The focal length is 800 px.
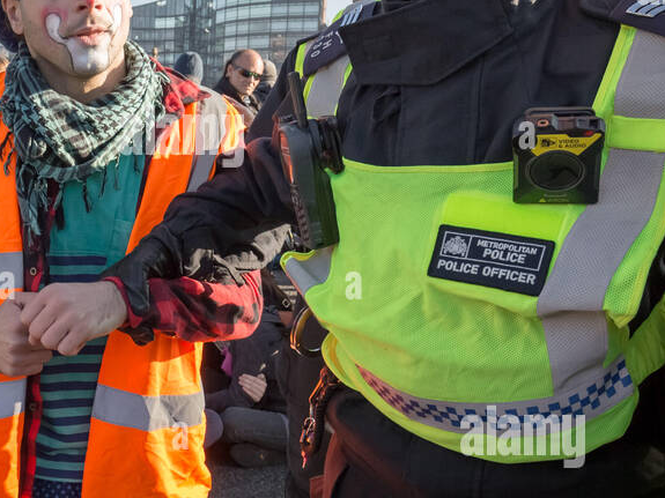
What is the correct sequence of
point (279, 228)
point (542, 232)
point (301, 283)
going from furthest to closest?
point (279, 228), point (301, 283), point (542, 232)

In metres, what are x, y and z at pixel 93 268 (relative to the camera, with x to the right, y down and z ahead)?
(-0.54, 0.05, 1.76)

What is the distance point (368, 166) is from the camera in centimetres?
144

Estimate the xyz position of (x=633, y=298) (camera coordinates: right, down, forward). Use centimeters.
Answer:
(42, 7, 126)

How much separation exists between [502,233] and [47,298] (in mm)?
843

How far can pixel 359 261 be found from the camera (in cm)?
144

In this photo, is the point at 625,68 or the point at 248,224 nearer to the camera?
the point at 625,68

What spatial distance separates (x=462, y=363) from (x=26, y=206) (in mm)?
996

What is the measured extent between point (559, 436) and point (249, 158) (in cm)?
82

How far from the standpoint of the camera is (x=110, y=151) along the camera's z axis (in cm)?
175

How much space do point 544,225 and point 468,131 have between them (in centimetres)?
20

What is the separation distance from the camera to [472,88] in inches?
55.0

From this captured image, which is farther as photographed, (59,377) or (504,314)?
(59,377)

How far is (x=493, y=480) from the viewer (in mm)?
1366

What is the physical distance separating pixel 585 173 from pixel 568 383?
324 millimetres

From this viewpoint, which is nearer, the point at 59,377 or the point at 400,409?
the point at 400,409

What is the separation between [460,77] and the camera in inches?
55.8

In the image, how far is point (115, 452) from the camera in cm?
167

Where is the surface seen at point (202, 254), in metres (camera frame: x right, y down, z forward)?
(-0.27, 0.01, 1.64)

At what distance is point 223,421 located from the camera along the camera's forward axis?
434cm

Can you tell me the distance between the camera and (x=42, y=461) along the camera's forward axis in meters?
1.72

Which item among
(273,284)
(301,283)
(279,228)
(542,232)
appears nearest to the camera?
(542,232)

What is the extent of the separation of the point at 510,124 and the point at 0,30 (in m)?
1.36
